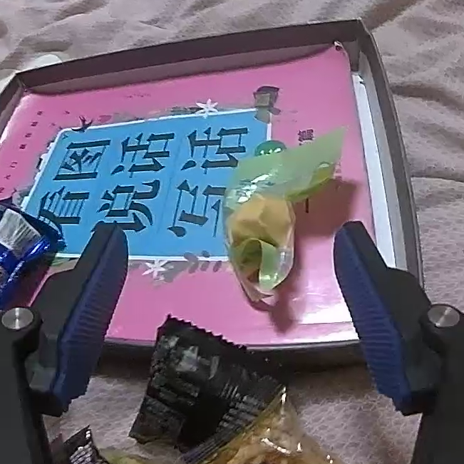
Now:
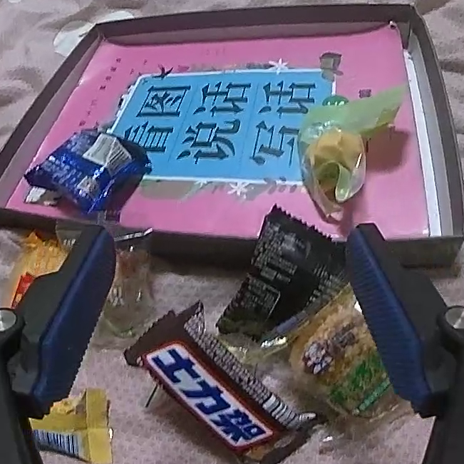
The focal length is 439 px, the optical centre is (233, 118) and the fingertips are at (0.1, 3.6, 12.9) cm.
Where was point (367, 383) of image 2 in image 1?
out of view
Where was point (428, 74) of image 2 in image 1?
[380, 103]
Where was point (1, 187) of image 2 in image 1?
out of view
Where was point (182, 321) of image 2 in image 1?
[68, 451]
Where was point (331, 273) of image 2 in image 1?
[246, 393]
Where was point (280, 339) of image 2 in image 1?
out of view
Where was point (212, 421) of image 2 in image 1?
out of view
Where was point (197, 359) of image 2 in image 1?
out of view
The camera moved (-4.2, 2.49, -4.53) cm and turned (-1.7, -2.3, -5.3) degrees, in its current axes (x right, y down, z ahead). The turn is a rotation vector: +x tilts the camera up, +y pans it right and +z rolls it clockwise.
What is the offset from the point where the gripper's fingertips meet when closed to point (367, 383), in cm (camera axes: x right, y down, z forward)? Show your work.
Match in image 1: out of view, so can't triangulate
Estimated depth ~ 14.3 cm
Right of the camera ~ 5.2 cm
Down from the camera ~ 10.4 cm
Offset = (right, down, depth) - fingertips = (5.2, 10.4, 14.3) - (0.1, 3.6, 12.9) = (5.1, 6.8, 1.4) cm
Between the fingers? no
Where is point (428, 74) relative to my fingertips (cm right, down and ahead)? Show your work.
Match in image 1: (380, 103)
Lens distortion: too large to triangulate
Estimated depth ~ 29.1 cm
Right of the camera ~ 14.0 cm
Down from the camera ~ -3.1 cm
Offset = (right, down, depth) - fingertips = (14.0, -3.1, 29.1) - (0.1, 3.6, 12.9) = (13.9, -6.7, 16.2) cm
Between the fingers? no
